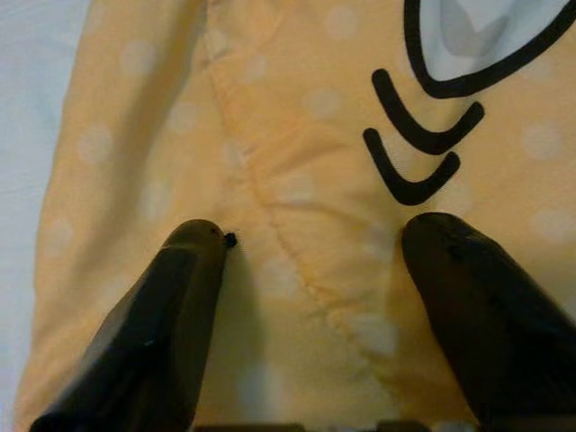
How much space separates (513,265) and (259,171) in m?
0.065

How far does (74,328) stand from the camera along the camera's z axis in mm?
99

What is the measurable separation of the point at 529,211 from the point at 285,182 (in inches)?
2.56

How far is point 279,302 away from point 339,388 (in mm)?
25

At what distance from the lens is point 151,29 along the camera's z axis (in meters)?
0.110

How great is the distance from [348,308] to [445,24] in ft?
0.278

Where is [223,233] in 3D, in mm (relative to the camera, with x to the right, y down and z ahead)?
(-18, 6, 103)

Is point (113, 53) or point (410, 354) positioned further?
point (113, 53)

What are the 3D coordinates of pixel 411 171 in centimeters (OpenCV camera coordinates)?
(3.4, -1.2, 10.1)

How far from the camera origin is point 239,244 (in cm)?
10.2

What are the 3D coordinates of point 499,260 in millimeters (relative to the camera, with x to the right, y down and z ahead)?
(40, 9, 70)

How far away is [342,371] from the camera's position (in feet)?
0.299

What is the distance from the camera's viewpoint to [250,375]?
94 mm

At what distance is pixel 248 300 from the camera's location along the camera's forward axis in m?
0.098

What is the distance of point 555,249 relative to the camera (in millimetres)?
93

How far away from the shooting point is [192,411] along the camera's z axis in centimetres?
7.2

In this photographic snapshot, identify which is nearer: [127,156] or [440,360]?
[440,360]

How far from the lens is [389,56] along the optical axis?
10.5 centimetres

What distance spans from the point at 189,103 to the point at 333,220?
0.057 metres

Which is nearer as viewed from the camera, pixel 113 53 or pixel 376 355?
pixel 376 355

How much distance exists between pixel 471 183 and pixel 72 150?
115 mm
